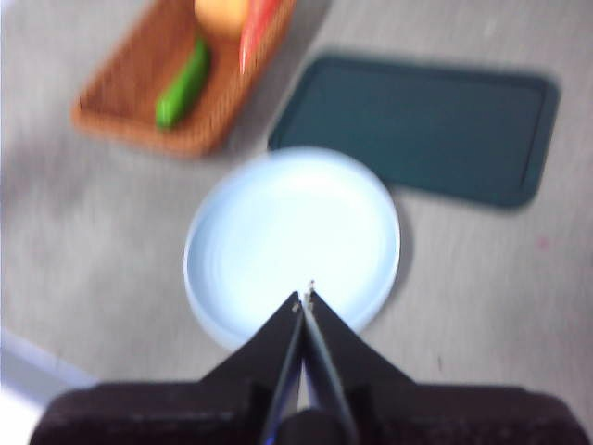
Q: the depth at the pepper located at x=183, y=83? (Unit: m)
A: about 0.483 metres
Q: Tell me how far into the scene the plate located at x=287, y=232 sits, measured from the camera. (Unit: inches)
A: about 16.1 inches
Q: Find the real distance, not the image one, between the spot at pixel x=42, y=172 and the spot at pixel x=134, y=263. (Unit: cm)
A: about 20.9 centimetres
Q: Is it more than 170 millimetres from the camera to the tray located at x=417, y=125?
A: yes
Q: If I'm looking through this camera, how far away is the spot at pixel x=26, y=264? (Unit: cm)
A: about 46.4 centimetres
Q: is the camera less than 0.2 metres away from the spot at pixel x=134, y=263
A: no
